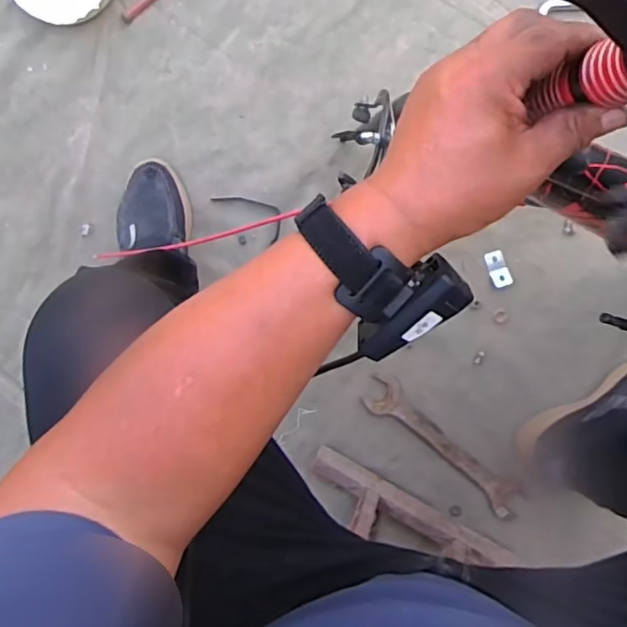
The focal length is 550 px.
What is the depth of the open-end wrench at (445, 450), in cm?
77.0
